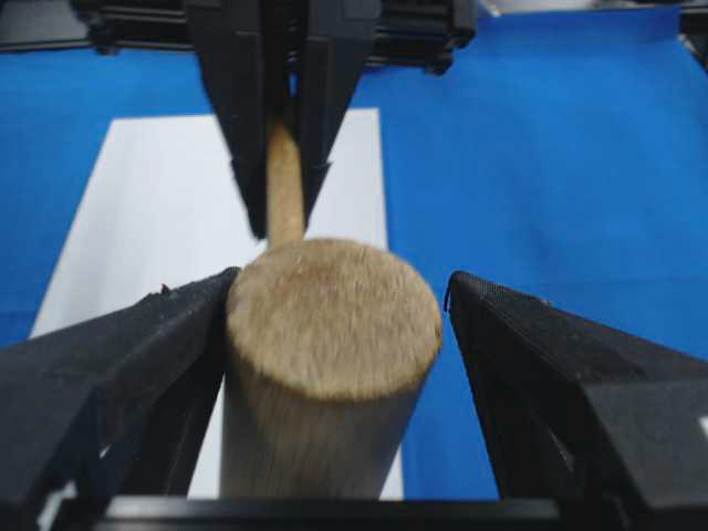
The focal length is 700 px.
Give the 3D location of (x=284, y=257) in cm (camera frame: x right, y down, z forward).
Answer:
(-1.2, -0.1, 14.6)

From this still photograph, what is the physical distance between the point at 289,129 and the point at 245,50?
3.2 centimetres

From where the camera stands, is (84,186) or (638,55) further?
(638,55)

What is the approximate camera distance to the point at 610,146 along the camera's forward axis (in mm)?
529

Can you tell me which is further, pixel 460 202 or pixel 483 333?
pixel 460 202

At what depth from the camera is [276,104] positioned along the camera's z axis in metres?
0.228

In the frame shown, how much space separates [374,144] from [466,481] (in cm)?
28.0

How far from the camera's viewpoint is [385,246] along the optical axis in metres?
0.461

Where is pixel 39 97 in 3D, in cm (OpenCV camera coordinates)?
(-26.8, -14.5, 62.0)

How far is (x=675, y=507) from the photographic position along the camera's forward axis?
8.4cm

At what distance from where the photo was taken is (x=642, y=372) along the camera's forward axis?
0.096 m

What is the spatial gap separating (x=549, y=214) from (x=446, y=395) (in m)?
0.167

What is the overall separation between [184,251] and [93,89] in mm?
245

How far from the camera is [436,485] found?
34.6 cm

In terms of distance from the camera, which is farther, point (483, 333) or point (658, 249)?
point (658, 249)

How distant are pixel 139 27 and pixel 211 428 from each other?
0.197 meters

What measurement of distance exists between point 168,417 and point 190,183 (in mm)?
404

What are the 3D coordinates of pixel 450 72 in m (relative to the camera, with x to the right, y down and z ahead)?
(0.094, -0.165, 0.612)

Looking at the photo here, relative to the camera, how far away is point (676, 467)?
8.8 centimetres

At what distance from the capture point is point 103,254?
1.542ft

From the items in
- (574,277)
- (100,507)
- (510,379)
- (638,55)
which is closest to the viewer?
(100,507)

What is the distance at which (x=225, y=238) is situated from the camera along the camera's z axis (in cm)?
47.6

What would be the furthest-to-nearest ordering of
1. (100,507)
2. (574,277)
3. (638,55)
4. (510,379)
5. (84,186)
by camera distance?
(638,55) → (84,186) → (574,277) → (510,379) → (100,507)
